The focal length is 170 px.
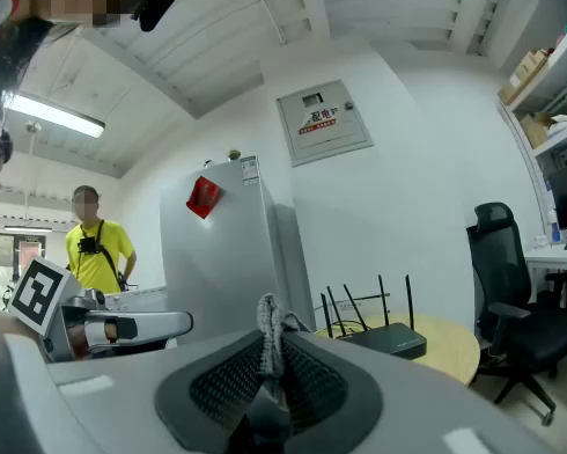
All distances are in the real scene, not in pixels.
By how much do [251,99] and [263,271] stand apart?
1493 mm

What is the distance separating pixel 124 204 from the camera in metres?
1.894

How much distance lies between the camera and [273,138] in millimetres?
1219

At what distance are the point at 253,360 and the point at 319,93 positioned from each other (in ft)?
4.118

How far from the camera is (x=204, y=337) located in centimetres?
58.3

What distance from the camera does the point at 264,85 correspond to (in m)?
1.325

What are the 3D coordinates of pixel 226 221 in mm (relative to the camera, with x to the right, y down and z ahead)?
(-217, -22, 642)

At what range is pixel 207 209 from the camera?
64.9 centimetres

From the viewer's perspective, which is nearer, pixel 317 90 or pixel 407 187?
pixel 407 187

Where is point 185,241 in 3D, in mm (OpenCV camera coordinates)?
(-399, 53, 651)

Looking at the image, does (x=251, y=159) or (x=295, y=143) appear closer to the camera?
(x=251, y=159)

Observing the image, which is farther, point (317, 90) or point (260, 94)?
point (260, 94)

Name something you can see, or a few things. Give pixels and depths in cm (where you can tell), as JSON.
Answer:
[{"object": "router", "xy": [391, 339], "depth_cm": 38.3}, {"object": "table", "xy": [455, 351]}, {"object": "grey cloth", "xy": [271, 335], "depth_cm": 9.5}]

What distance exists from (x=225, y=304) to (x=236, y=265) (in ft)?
0.515

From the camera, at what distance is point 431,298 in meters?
0.642

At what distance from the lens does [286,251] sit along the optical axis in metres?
1.086

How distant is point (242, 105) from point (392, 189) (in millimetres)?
1380

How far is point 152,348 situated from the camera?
0.130 meters
